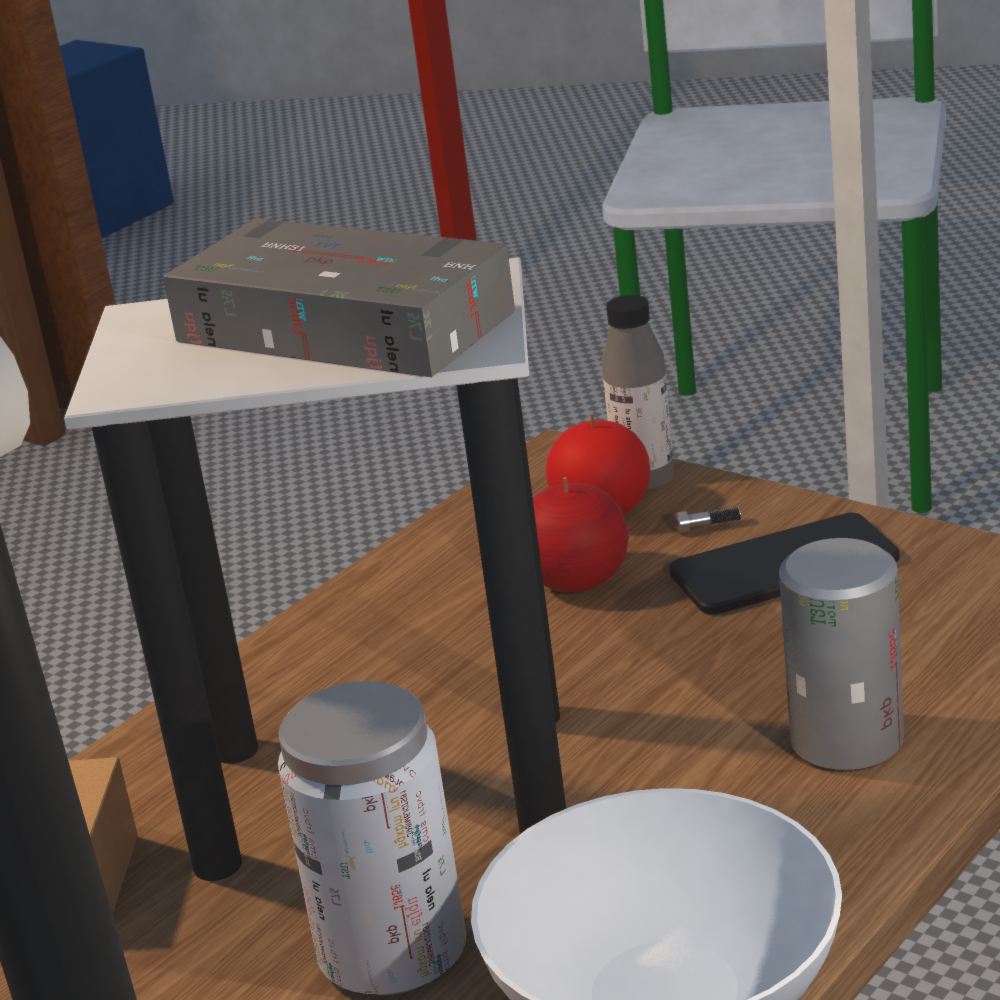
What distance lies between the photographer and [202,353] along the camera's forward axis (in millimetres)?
1150

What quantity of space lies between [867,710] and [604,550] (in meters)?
0.261

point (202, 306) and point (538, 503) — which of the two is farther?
point (538, 503)

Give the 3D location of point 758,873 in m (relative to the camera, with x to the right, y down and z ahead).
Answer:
(0.135, 0.195, 1.136)

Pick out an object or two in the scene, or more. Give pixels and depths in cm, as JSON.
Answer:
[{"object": "can", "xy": [842, 653], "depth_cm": 121.5}, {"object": "bolt", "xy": [705, 518], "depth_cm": 152.0}]

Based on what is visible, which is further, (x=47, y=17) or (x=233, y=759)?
(x=47, y=17)

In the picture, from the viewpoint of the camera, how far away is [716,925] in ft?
3.736

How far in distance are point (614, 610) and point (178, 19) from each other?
3.866 meters

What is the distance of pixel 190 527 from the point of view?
126.2 centimetres

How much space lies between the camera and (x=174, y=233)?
14.297 ft

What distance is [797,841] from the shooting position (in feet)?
3.658

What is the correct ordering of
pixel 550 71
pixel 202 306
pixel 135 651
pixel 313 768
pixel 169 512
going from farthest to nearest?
pixel 550 71 > pixel 135 651 > pixel 169 512 > pixel 202 306 > pixel 313 768

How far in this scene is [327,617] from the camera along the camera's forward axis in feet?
4.863

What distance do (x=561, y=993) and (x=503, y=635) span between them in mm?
190

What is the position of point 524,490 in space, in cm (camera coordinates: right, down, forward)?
(1.3, -0.5, 113.5)

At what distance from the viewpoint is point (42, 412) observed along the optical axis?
351.5 cm

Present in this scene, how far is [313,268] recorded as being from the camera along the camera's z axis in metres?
1.132

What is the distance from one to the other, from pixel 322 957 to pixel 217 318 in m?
0.339
